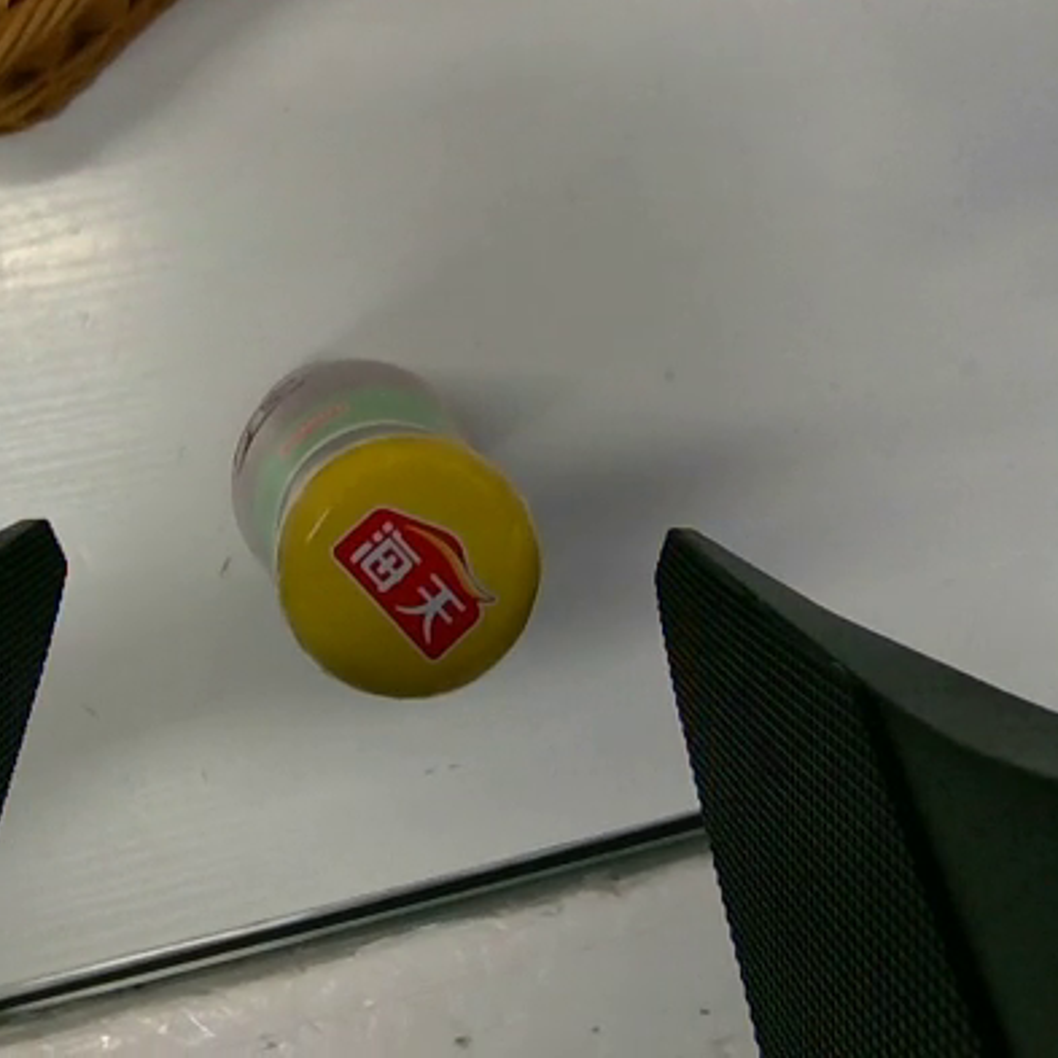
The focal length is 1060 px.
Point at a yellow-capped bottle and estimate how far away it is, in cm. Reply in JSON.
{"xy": [394, 539], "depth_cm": 13.0}
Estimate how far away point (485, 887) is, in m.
0.328
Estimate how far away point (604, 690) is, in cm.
32.8
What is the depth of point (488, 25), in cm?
31.6
